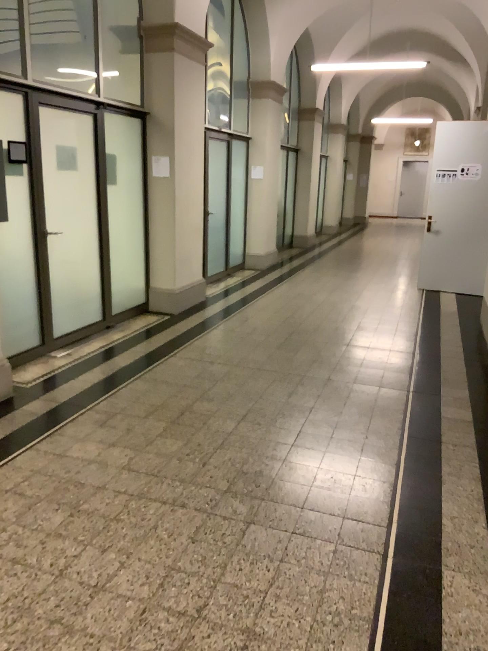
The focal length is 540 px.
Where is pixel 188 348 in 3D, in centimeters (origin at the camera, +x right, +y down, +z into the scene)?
(-50, 27, 491)

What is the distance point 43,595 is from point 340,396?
2.48m

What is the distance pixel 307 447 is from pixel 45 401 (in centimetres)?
182

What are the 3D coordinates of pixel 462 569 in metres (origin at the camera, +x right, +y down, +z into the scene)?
(0.92, 1.05, 2.27)

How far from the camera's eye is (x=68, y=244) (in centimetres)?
489

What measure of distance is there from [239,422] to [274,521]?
107cm

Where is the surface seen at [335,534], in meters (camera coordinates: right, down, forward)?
(0.42, 0.97, 2.46)

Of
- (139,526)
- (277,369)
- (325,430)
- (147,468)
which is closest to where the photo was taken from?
(139,526)

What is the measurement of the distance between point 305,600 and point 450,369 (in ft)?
10.00

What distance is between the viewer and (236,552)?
7.59 feet

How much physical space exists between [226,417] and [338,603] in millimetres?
1689

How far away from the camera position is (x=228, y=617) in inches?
77.2

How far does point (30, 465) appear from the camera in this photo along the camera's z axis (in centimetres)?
293

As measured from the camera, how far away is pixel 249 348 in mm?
4969

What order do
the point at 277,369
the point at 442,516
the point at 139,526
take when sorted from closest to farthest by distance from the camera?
the point at 139,526 < the point at 442,516 < the point at 277,369

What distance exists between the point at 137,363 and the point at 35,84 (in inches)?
93.1

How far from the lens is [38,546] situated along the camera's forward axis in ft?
7.58

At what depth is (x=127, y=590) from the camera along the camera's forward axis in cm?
209

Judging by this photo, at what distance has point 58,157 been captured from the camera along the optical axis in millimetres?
4629

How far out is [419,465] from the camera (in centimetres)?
308

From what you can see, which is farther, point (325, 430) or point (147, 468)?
point (325, 430)
